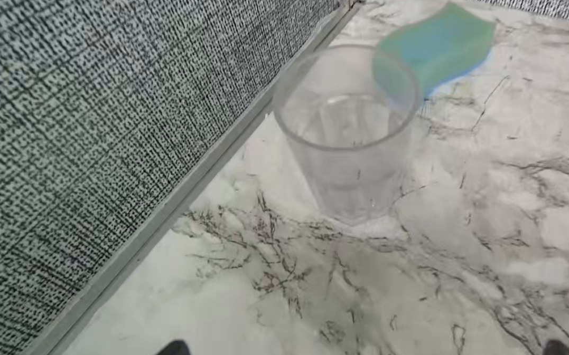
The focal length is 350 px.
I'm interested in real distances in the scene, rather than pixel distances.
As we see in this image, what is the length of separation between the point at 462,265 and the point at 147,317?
20.2cm

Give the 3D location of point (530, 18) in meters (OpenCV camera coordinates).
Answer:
(0.267, -0.163, 0.333)

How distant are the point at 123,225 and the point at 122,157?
0.191ft

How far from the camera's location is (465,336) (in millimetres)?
194

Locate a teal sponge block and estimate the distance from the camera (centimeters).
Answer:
(438,51), 28.7 centimeters

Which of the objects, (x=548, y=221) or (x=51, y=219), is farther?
(x=51, y=219)

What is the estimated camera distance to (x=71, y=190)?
296 mm

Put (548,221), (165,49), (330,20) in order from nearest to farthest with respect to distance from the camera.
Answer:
(548,221)
(165,49)
(330,20)

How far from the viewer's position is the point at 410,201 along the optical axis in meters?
0.249

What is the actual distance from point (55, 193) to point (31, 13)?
111 millimetres

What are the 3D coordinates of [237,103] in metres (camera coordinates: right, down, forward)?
(-0.046, -0.076, 0.404)

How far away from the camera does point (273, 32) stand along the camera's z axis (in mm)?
412

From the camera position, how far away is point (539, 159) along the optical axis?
24.1 centimetres

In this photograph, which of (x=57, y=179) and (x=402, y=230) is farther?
(x=57, y=179)

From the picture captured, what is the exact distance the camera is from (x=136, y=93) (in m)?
0.310

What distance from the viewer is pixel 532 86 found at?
0.281m

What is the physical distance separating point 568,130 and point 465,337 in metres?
0.186

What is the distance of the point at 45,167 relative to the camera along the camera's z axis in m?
0.278

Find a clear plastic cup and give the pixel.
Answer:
(347, 141)
